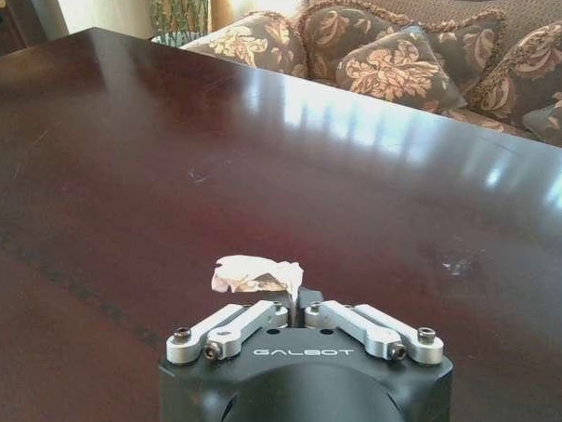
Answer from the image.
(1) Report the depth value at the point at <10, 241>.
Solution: around 25.4 centimeters
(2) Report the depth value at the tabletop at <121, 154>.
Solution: around 34.2 centimeters
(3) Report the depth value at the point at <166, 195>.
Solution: around 30.1 centimeters
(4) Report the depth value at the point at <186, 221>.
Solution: around 28.0 centimeters
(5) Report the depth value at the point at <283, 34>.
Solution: around 133.8 centimeters
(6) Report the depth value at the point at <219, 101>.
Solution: around 42.6 centimeters
